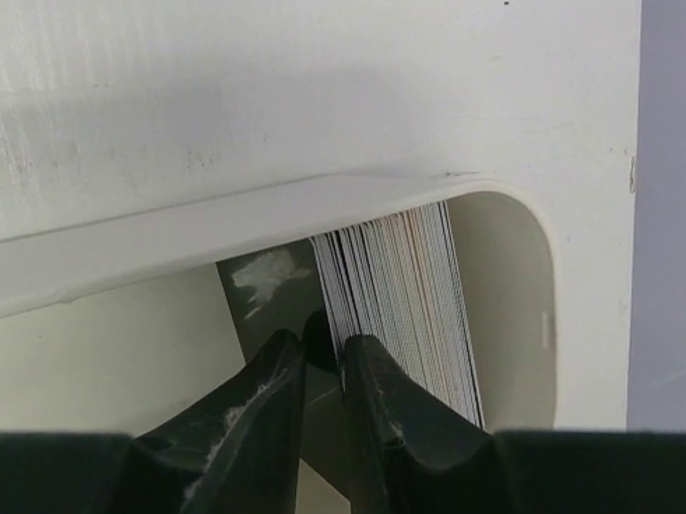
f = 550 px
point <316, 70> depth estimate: 0.191 meters.
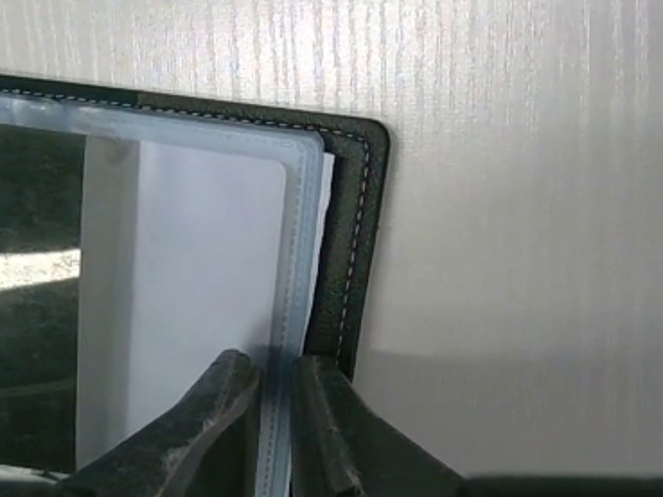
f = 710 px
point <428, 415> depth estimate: 0.152 meters.
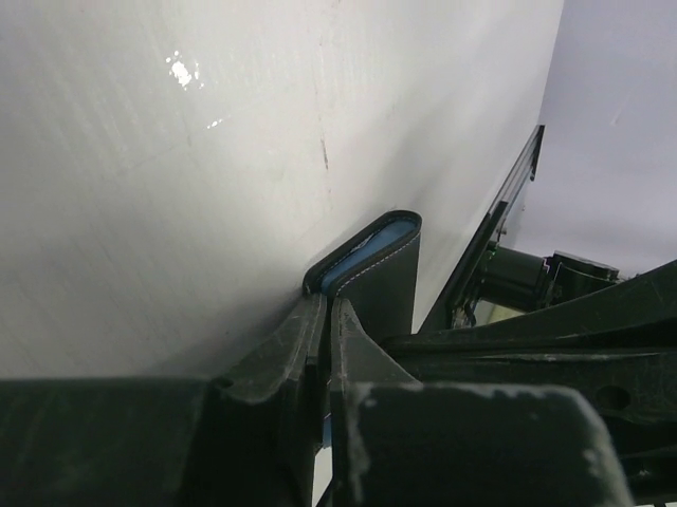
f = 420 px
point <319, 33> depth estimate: 0.116 meters.
